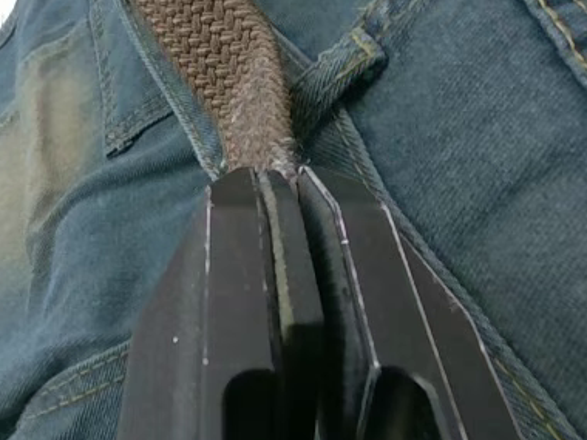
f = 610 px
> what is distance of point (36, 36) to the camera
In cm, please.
I'd estimate 29.6cm.
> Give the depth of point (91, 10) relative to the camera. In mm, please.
Roughly 276mm.
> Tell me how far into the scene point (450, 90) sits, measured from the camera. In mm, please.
Depth: 128mm.
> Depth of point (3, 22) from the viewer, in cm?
33.7cm from the camera.
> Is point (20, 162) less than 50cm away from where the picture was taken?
yes
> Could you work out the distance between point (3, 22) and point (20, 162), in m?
They're about 0.123m apart.
